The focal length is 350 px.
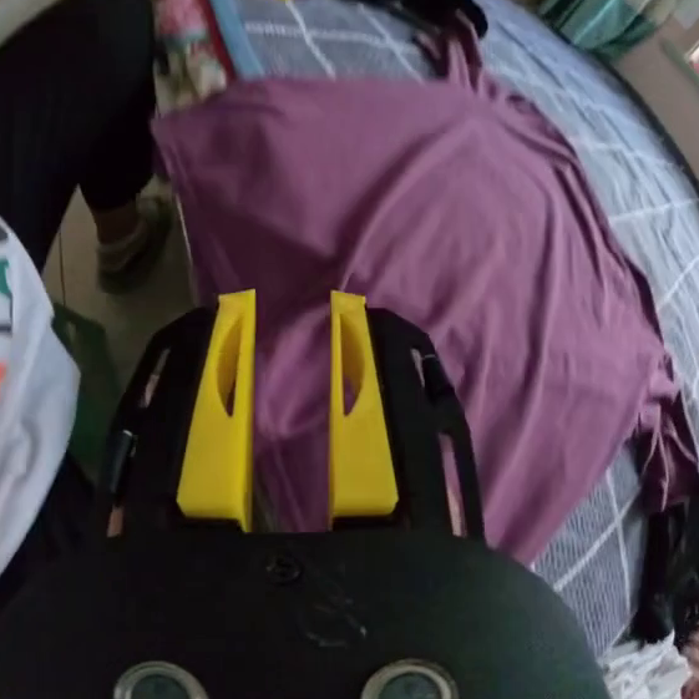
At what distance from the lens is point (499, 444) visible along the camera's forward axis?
12.05 inches

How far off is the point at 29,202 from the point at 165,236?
51.6cm

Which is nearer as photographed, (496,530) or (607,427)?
(496,530)

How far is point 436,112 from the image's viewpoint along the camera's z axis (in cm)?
40.8

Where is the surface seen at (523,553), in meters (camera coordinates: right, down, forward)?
(0.169, 0.196, 0.289)

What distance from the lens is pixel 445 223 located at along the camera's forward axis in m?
0.347

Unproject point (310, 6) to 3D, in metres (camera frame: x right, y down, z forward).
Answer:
(-0.043, -0.544, 0.388)

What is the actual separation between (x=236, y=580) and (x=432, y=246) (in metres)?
0.329

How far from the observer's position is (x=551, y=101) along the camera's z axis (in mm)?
608

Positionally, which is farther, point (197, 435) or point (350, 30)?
point (350, 30)

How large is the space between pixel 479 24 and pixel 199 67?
0.620 metres

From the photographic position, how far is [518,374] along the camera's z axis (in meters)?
0.333

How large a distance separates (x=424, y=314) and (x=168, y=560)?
0.278m

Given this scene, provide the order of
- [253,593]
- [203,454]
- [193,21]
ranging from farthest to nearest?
[193,21]
[203,454]
[253,593]

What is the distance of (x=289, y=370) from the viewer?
0.261 metres

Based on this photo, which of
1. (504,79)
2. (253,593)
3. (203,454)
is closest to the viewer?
(253,593)

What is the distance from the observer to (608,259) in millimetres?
488

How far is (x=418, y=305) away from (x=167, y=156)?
27.3 cm

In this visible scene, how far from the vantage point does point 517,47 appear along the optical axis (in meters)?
0.678

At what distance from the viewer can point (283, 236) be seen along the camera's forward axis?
0.887 ft

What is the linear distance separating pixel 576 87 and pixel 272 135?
42.39 inches

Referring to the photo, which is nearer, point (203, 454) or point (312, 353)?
point (203, 454)

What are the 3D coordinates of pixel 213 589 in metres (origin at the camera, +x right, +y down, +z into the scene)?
(-0.019, 0.037, 0.044)
